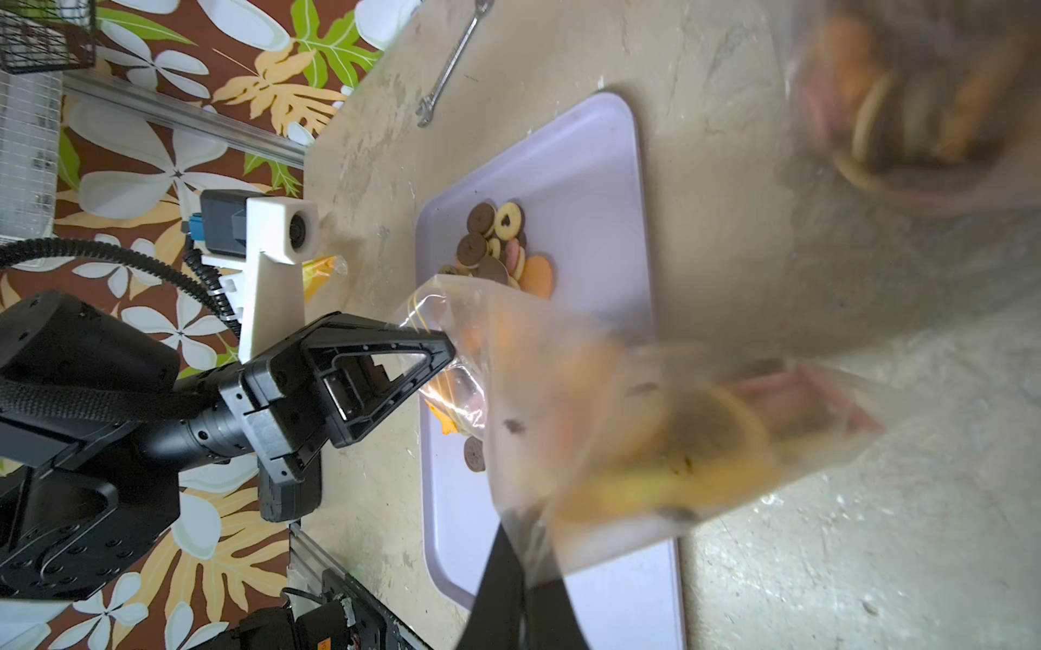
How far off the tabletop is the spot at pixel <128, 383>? Its height is 23.4 cm.
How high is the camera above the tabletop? It's 23.2 cm up.
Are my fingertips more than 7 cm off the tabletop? yes
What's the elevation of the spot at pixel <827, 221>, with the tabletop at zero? Its height is 0.0 cm.
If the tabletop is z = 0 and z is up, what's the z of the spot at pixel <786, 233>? It's 0.0 cm up.
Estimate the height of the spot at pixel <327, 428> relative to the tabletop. It's 15.1 cm up.
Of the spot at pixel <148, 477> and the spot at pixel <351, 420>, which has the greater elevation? The spot at pixel <148, 477> is higher.
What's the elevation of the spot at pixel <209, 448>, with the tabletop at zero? It's 19.9 cm up.
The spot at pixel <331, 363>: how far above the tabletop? Its height is 15.5 cm.
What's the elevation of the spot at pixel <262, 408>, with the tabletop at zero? Its height is 18.6 cm.
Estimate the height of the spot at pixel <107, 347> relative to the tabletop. Its height is 24.2 cm.
